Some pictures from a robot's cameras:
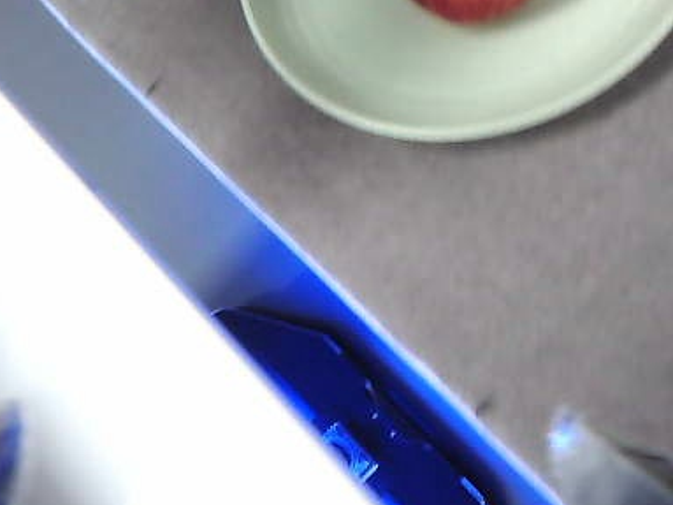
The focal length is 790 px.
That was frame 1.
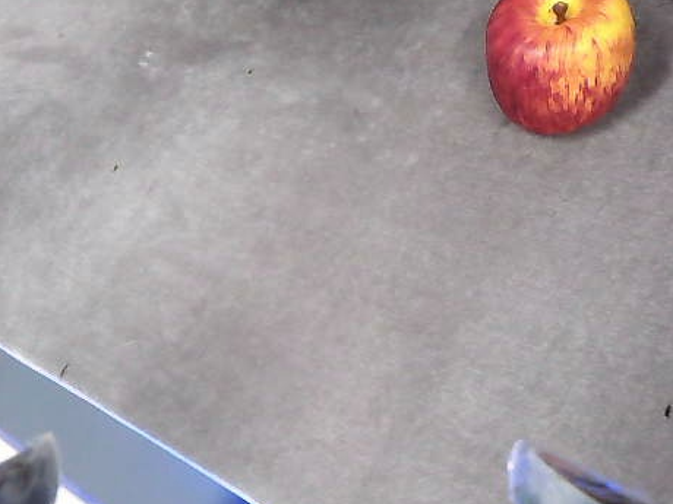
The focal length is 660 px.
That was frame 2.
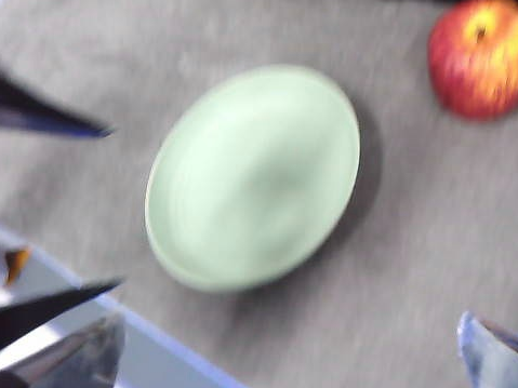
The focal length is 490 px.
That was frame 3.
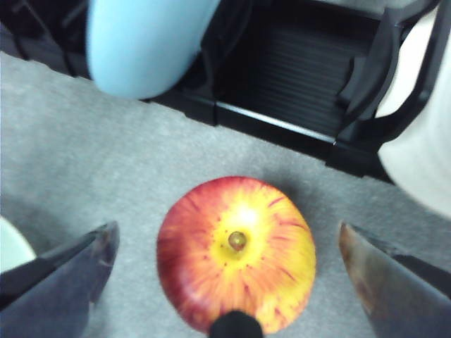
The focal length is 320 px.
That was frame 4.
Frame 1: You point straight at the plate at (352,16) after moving 2.7cm to the right and 5.1cm up.
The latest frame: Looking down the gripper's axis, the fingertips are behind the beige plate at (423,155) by 2.7cm.
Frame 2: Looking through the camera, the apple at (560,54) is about 30.9cm away.
